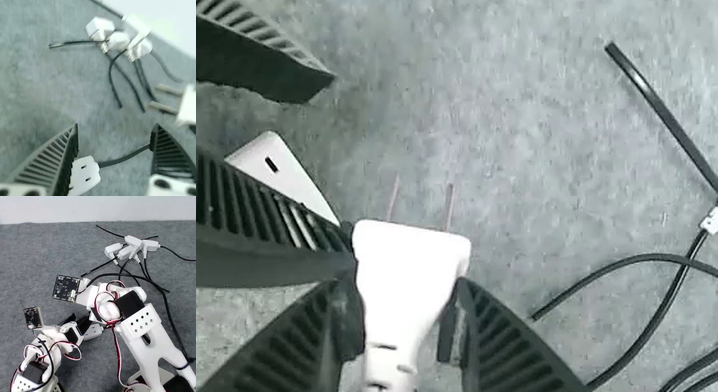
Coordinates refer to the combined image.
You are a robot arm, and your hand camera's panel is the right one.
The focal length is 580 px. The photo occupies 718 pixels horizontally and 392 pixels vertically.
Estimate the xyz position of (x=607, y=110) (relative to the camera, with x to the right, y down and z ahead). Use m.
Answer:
(0.076, -0.043, 0.295)

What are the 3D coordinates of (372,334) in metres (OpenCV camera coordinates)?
(-0.017, 0.027, 0.112)

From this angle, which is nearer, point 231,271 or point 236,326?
point 231,271

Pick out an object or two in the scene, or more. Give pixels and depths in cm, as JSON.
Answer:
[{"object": "plug", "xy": [406, 265], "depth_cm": 11.8}]

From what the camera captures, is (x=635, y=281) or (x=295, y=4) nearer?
(x=295, y=4)

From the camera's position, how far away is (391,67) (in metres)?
0.25

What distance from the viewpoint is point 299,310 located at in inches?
4.28

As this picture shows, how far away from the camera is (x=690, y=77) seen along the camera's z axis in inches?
12.23

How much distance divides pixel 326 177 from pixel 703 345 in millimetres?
237

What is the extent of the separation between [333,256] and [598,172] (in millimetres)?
204

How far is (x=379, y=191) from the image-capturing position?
0.26 metres

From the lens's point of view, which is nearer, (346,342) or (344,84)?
(346,342)

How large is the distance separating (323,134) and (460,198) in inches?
2.74

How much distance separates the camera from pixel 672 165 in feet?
1.03

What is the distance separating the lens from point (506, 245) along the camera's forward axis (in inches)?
11.17

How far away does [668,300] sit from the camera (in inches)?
12.54

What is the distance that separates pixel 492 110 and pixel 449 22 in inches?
1.75

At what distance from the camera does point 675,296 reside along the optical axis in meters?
0.33
